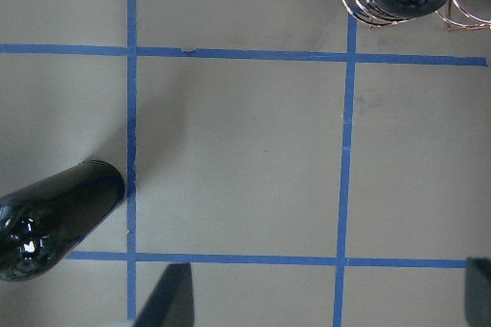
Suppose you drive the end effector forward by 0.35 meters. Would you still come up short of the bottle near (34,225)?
no

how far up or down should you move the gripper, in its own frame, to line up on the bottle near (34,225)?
down: 0.058 meters

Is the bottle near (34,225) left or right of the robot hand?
left

